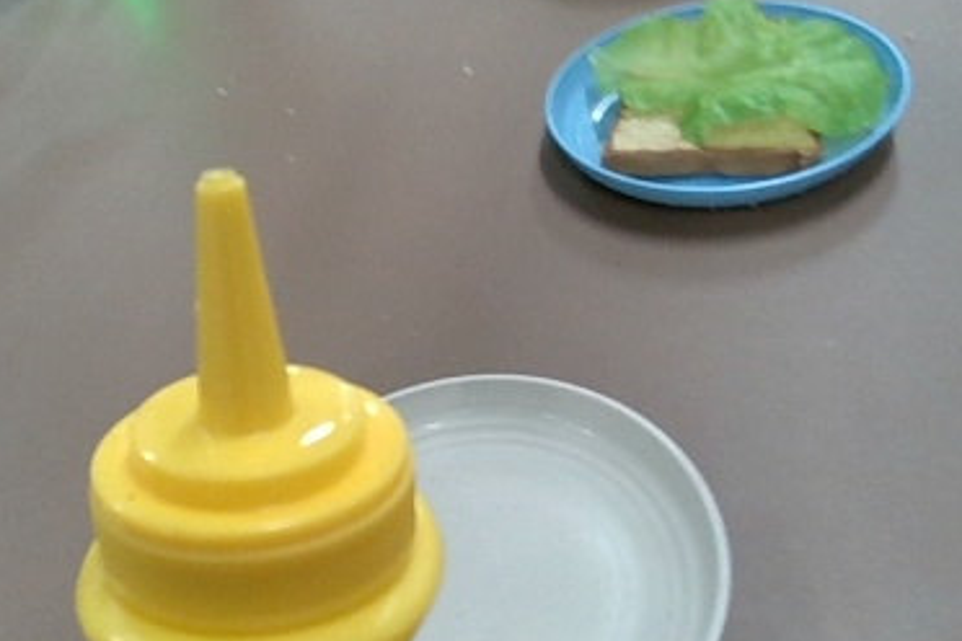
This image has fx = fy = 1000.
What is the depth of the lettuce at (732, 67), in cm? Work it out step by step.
Real span ~ 15.5 cm
Edge pixels: (596, 74), (878, 60)
Span in pixels = sqrt((878 - 596)**2 + (74 - 60)**2) = 282 px
Depth = focal length * real span / span in pixels = 1000 * 15.5 / 282 = 55.0 cm
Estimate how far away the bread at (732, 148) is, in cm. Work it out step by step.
Real span ~ 11.2 cm
Edge pixels: (609, 141), (821, 154)
Span in pixels = sqrt((821 - 609)**2 + (154 - 141)**2) = 212 px
Depth = focal length * real span / span in pixels = 1000 * 11.2 / 212 = 52.8 cm
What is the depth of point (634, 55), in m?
0.601
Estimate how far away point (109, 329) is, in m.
0.594
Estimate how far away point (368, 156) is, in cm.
65.8
